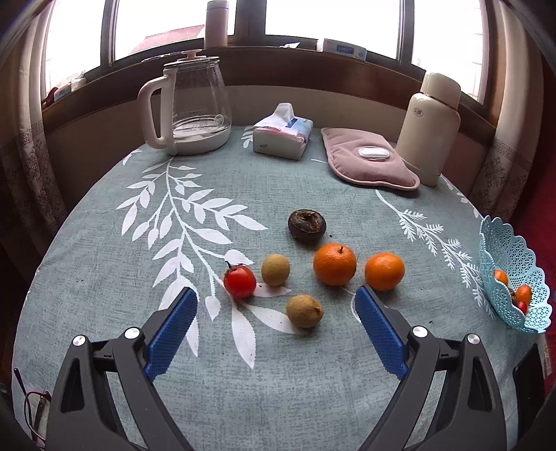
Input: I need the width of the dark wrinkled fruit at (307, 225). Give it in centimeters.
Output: 4.1 centimeters.
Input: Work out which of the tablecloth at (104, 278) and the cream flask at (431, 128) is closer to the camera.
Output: The tablecloth.
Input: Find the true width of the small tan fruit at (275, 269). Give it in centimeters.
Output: 2.6 centimeters.
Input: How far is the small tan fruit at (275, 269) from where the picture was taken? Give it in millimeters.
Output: 180 millimeters.
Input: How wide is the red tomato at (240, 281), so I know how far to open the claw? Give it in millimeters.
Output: 28 millimeters.
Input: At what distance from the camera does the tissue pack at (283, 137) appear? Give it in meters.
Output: 0.347 meters.
